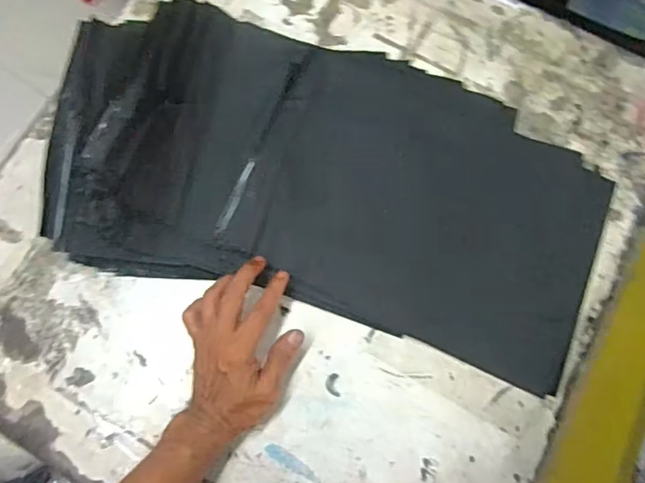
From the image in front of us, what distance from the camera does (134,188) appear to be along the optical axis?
0.526 meters

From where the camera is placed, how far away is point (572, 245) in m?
0.603

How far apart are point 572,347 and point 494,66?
0.330 m

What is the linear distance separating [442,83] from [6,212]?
1.684 ft

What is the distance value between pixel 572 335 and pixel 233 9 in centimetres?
53.5

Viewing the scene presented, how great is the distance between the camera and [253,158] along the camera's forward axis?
0.562 metres

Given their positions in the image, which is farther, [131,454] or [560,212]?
[560,212]

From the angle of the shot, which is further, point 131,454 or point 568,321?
point 568,321

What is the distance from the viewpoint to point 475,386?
56.1cm

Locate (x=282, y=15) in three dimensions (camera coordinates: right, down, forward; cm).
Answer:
(-4.9, -27.7, 63.7)

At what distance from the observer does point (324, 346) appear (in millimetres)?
559

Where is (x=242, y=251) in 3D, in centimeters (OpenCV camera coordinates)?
(-8.4, 1.0, 55.3)

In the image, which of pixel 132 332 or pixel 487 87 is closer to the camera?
pixel 132 332

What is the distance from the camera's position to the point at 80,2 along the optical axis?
1453mm

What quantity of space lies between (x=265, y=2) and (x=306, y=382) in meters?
0.448

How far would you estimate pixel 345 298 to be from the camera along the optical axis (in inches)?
22.61

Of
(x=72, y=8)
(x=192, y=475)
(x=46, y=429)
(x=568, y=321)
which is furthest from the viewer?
(x=72, y=8)

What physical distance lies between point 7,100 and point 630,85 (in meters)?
1.571

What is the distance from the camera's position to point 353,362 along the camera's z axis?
55.7cm

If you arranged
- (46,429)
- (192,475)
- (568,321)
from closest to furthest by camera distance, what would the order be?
1. (192,475)
2. (46,429)
3. (568,321)

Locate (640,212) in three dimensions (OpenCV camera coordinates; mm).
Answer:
(352, -33, 609)

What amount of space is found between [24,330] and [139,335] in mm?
114

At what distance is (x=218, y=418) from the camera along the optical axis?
1.596 ft
